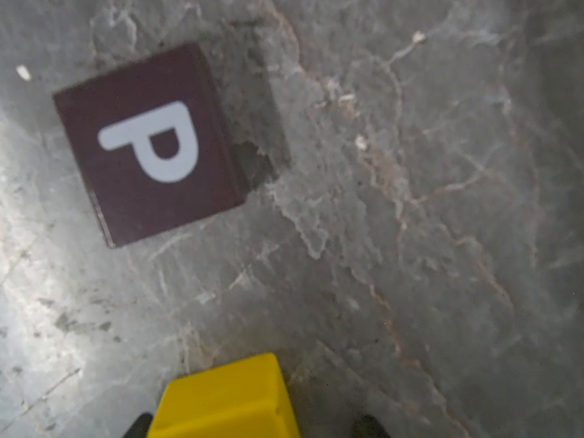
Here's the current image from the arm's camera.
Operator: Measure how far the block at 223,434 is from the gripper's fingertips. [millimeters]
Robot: roughly 24 millimeters
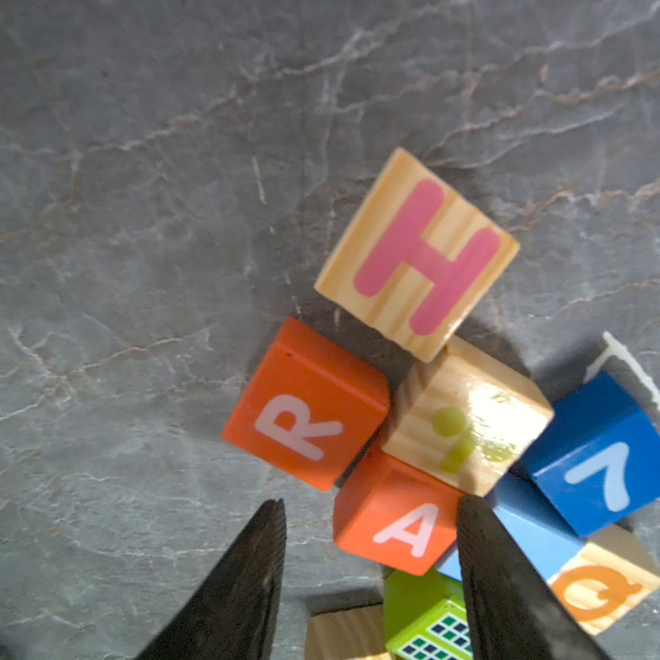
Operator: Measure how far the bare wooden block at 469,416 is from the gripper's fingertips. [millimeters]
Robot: roughly 38 millimeters
